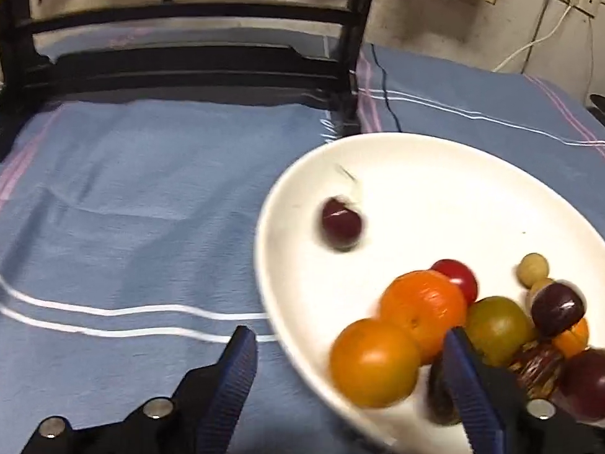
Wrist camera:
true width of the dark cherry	0.029 m
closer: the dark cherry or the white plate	The dark cherry
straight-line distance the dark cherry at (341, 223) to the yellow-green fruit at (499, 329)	0.105 m
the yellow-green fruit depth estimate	0.168 m
